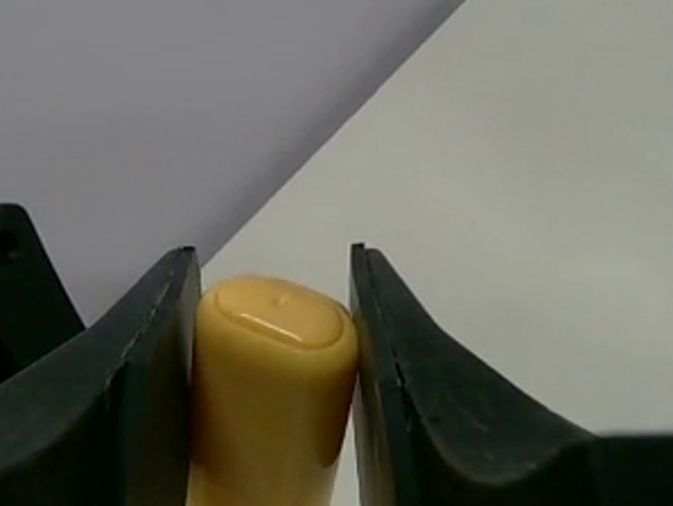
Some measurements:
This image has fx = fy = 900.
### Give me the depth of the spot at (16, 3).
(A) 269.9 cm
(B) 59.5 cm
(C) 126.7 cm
(B)

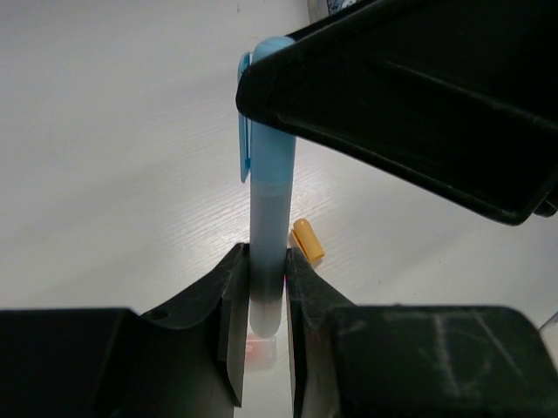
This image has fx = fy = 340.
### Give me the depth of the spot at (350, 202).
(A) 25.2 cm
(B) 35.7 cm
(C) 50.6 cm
(B)

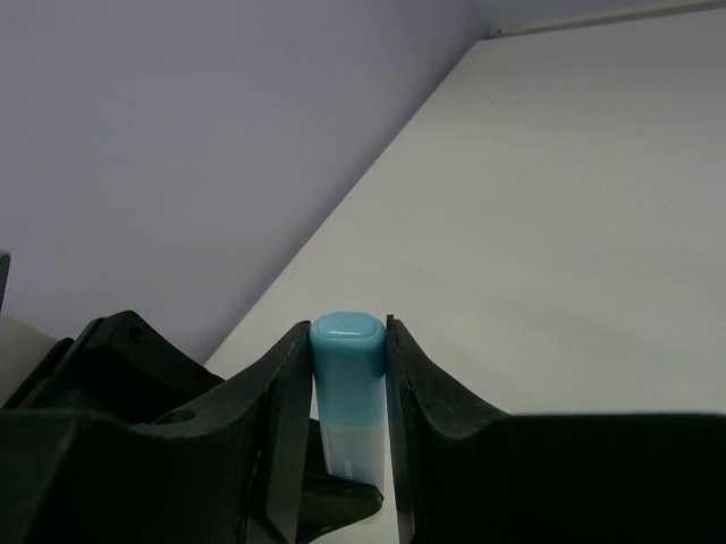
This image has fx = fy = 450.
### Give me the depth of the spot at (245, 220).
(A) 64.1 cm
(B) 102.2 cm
(A)

